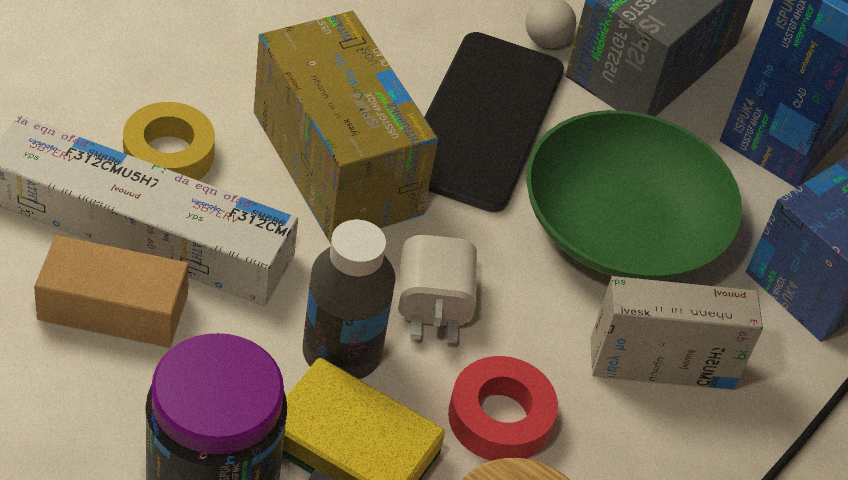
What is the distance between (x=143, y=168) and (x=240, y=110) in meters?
0.113

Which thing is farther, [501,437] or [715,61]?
[715,61]

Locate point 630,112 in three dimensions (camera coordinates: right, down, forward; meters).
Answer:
(0.137, -0.085, 1.091)

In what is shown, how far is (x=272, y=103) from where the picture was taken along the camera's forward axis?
1054 millimetres

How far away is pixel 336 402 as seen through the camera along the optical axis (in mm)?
925

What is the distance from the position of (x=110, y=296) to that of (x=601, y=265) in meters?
0.295

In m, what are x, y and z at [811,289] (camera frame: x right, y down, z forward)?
(0.240, 0.031, 1.015)

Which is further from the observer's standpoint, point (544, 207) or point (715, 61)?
point (715, 61)

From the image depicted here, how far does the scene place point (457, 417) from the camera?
0.940m

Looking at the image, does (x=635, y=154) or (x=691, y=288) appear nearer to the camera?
(x=691, y=288)

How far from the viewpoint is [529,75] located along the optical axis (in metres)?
1.140

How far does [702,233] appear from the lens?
106.1 centimetres

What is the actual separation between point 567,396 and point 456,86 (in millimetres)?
254

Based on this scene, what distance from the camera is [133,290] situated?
0.947 metres

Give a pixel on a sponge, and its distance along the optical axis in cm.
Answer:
(355, 429), 91.5 cm

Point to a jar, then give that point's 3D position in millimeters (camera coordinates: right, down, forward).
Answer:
(215, 412), at (-104, 86, 820)

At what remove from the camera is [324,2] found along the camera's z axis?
117.3 cm

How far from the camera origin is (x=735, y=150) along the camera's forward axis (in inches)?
44.42

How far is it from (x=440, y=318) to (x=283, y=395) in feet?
0.476
